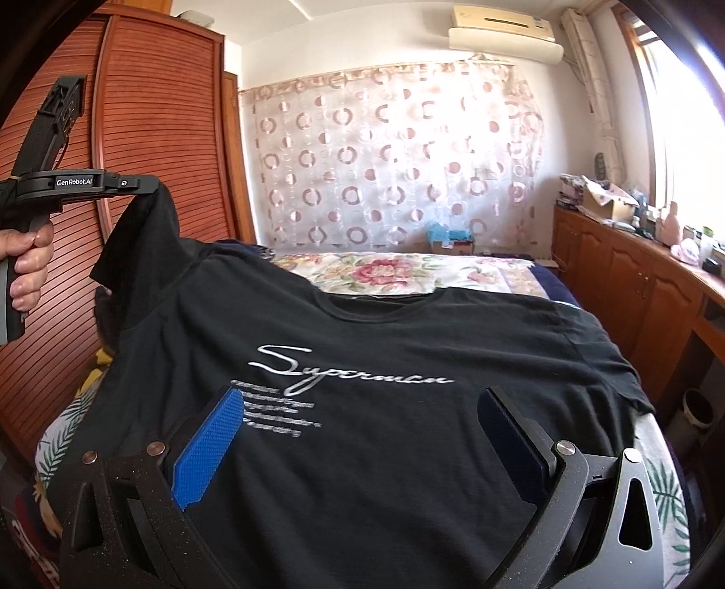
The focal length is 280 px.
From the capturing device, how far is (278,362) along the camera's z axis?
0.293m

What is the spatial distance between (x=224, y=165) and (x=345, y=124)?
961 mm

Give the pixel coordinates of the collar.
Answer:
[385, 301]

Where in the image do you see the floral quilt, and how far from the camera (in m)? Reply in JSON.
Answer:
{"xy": [399, 270], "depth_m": 1.234}

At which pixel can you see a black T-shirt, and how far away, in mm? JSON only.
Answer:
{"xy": [385, 363], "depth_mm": 286}

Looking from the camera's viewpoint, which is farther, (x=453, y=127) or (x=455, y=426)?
(x=453, y=127)

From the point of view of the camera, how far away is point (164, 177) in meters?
0.759

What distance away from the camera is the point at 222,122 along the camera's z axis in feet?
3.231

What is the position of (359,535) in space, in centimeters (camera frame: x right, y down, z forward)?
(-0.4, 15.3, 14.0)

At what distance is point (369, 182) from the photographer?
1.825 m

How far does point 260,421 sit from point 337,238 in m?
1.945

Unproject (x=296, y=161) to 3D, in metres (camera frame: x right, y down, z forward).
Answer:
(-0.511, -1.058, 1.845)

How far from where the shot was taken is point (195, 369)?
0.867ft

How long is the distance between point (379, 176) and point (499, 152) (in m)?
0.840

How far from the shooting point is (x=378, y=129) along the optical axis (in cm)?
162.8

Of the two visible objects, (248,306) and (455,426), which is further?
(248,306)

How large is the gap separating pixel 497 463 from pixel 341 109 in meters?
2.052

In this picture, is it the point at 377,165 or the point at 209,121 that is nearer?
the point at 209,121

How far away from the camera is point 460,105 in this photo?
55.93 inches

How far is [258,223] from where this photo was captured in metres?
2.172

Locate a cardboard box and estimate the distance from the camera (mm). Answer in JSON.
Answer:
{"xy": [453, 246], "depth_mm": 1703}
